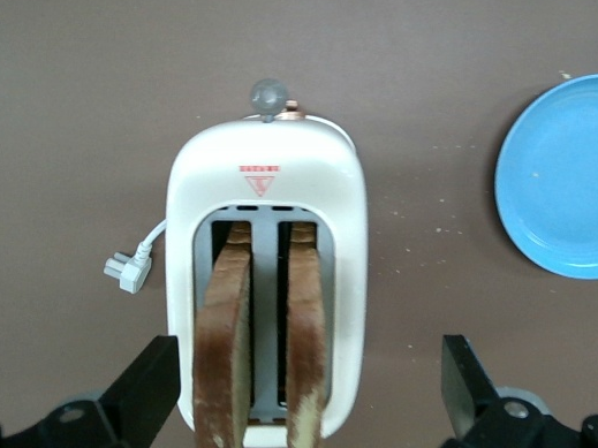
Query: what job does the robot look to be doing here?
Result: It looks to be handling bread slices at a toaster, either putting them in or taking them out.
Query: What is the projected distance from the fingertips to the loose white plug @ <129, 268> along the approach direction in inches?
Result: Approx. 9.6 inches
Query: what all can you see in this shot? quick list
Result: toaster, two bread slices, blue plate, white plug, crumbs, gripper fingers
Query: Which side of the fingers is the loose white plug @ <129, 268> on, and how far over in inches?
Result: Left: 7.3 inches
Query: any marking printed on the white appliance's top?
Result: Yes, there's a red downward-pointing triangle with a line of red print above it.
